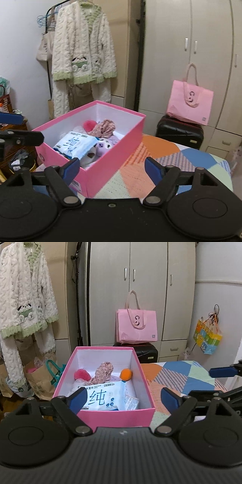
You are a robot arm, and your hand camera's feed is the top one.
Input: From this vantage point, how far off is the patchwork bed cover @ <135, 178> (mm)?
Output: About 347 millimetres.
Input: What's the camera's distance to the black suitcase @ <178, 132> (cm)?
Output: The camera is 89.5 centimetres from the black suitcase @ <178, 132>.
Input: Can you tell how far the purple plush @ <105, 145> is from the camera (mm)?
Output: The depth is 401 millimetres.
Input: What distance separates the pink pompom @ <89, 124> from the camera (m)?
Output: That's 0.486 metres.
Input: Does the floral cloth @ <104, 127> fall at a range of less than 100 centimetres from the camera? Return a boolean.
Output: True
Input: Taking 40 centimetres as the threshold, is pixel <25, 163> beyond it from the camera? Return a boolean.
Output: True
